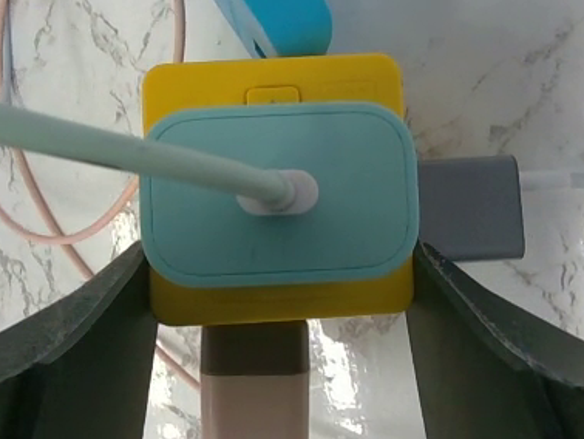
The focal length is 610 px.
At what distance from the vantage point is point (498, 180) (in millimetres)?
154

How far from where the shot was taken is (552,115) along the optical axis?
0.176 meters

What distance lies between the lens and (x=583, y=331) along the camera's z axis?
0.607 ft

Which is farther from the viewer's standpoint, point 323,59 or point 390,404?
point 390,404

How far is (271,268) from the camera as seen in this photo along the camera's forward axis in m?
0.109

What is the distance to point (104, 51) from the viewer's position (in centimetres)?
23.1

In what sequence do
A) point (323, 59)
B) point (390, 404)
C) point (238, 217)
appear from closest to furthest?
point (238, 217)
point (323, 59)
point (390, 404)

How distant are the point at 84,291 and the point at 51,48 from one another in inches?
6.46

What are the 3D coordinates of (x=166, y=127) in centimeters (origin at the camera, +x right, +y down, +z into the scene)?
(-2.3, -1.7, 10.8)

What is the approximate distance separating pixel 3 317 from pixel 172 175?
0.225 meters

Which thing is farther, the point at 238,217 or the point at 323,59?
the point at 323,59

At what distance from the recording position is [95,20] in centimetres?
23.0

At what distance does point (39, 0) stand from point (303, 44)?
15.0 cm

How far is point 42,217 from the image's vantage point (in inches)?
10.10

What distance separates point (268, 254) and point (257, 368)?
4.7 centimetres

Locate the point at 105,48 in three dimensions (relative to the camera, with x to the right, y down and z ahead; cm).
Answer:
(-7.2, -6.6, 23.0)

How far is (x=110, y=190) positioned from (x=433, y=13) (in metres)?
0.140

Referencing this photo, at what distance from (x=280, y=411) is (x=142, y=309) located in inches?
1.74

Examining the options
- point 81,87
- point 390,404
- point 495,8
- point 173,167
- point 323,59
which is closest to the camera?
point 173,167

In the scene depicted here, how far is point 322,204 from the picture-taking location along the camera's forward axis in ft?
0.358

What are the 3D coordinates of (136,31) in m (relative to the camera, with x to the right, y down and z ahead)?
(-0.059, -0.071, 0.223)

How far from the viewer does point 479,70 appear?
181 millimetres

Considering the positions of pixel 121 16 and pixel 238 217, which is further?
pixel 121 16
